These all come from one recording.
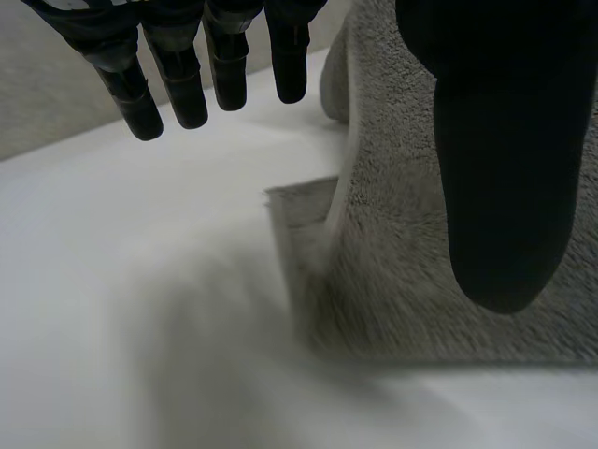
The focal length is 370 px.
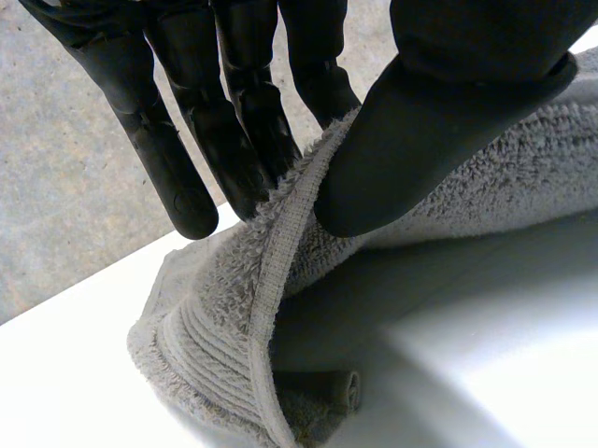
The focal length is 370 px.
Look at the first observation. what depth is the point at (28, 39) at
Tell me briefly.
The depth is 570 mm.

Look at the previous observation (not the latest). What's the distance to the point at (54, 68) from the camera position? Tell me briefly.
602 mm, roughly.

